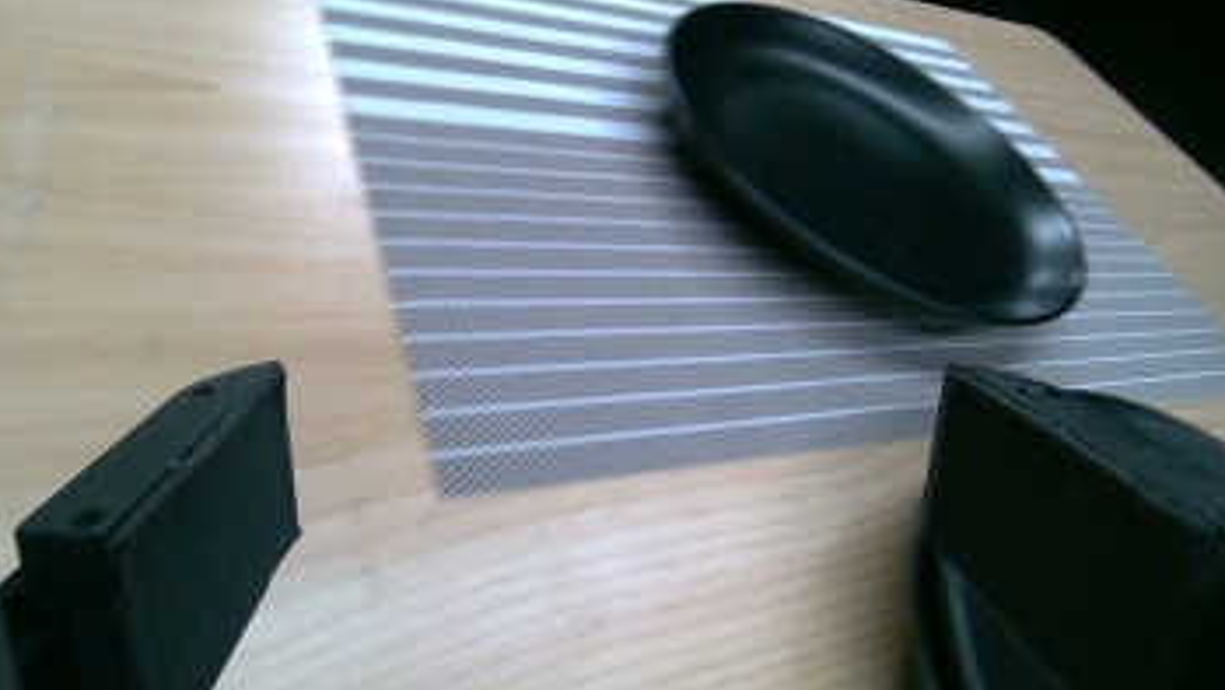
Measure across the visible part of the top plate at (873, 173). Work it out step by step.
True size ≈ 20.2 cm
Edge pixels: (669, 40), (1076, 299)
Size in pixels = √((1076 − 669)² + (299 − 40)²) = 482 px
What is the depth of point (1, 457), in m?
0.165
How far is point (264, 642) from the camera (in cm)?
16.0
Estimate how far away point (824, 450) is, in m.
0.250
